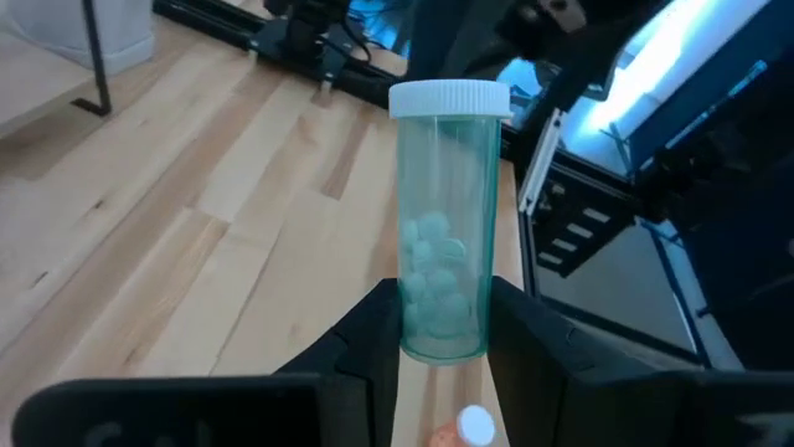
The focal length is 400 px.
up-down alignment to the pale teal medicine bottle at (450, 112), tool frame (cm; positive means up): 5.0
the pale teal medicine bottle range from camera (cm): 7.8
